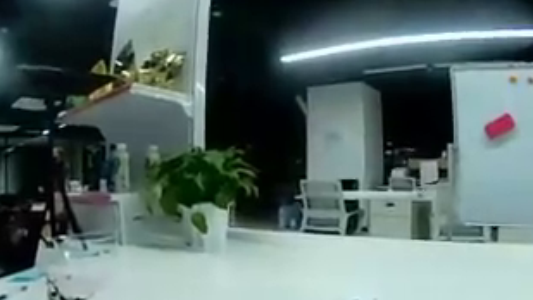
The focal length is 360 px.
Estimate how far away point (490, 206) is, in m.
1.202
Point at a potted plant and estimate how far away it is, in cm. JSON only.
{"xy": [199, 183], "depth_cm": 98.3}
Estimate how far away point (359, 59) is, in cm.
516.3
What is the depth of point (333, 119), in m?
5.907
